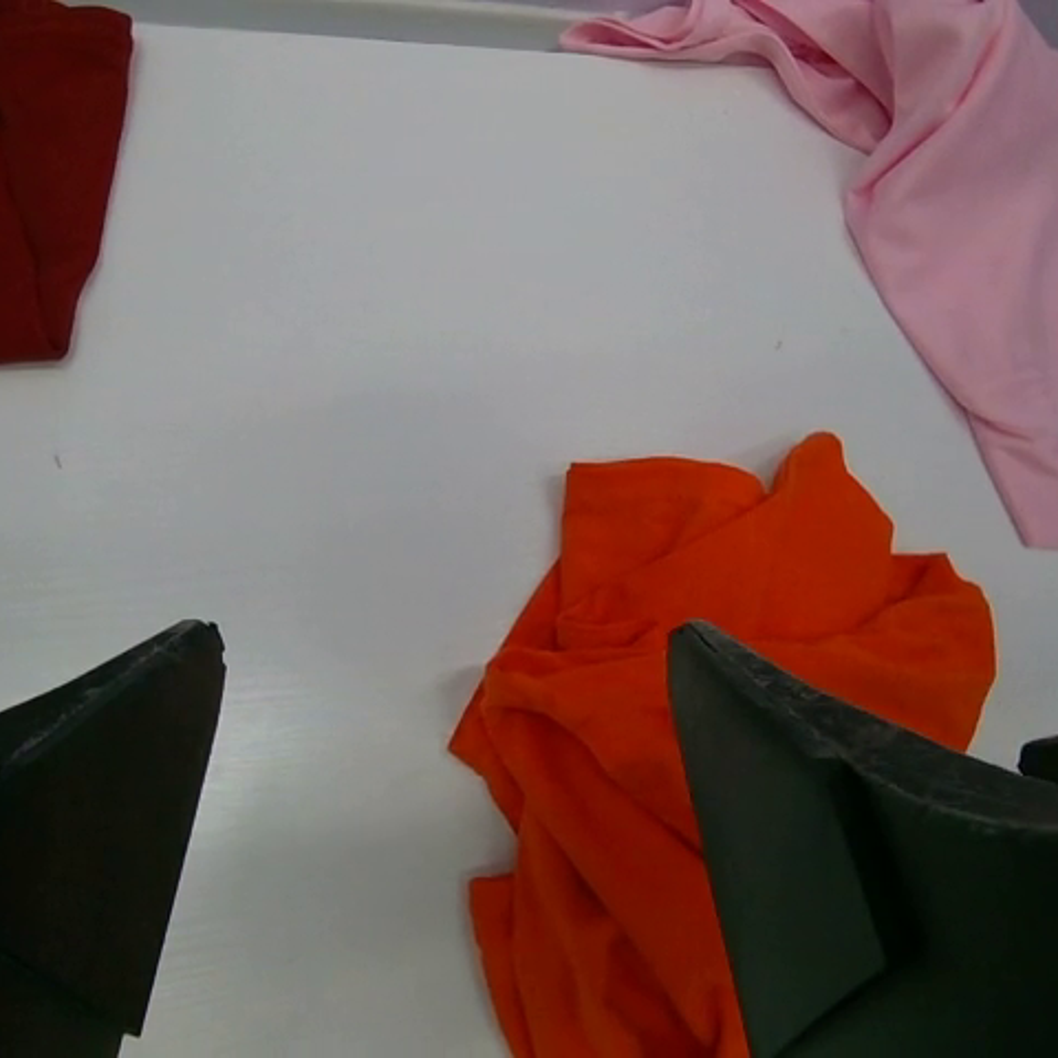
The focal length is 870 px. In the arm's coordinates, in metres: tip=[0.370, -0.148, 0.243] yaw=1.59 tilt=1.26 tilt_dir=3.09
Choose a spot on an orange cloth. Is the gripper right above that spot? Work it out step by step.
Orange cloth: at (598, 935)
Going straight down, the gripper lands at: (353, 771)
Offset right in the image ≈ 0.088 m
Offset up in the image ≈ -0.062 m
Image right, in the arm's axes = (cos(yaw), sin(yaw)) = (cos(1.59), sin(1.59)) = (-0.019, 1.000)
Image up, in the arm's axes = (-sin(yaw), cos(yaw)) = (-1.000, -0.019)
Move = offset right × image right + offset up × image up = 0.088 × (-0.019, 1.000) + (-0.062) × (-1.000, -0.019) = (0.060, 0.089) m
Goal = tip + move = (0.370, -0.148) + (0.060, 0.089) = (0.430, -0.059) m
Distance to move = √(0.060² + 0.089²) = 0.107 m
Lined up (within 0.02 m)? 0.107 ≥ 0.02, so no
